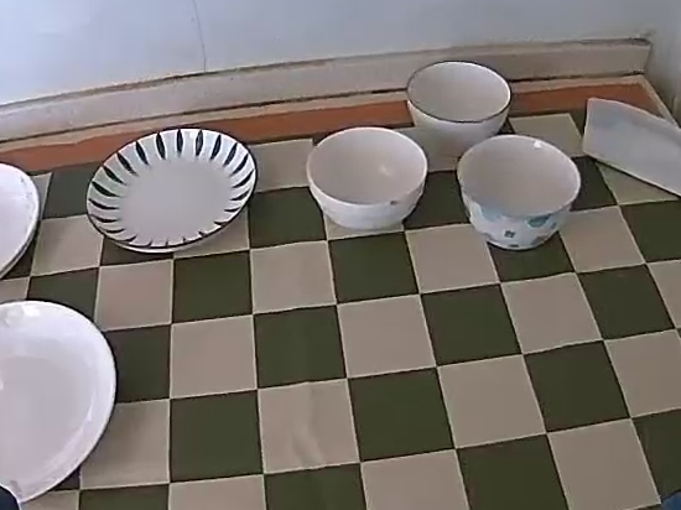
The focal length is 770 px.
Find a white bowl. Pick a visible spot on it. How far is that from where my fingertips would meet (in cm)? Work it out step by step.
Where the fingertips would meet: pixel (349, 475), depth ~ 12.9 cm
White bowl: pixel (368, 172), depth ~ 78.7 cm
Ahead = object depth - fingertip depth = 78.7 - 12.9 = 65.8 cm
Right of the fingertips ~ 2.5 cm
Down from the fingertips ~ -13.0 cm
Total distance = sqrt(ahead**2 + right**2 + down**2) = sqrt(65.8**2 + 2.5**2 + (-13.0)**2) = 67.1 cm
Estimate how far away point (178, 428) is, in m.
0.623
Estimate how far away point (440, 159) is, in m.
0.829
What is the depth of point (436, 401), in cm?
63.4
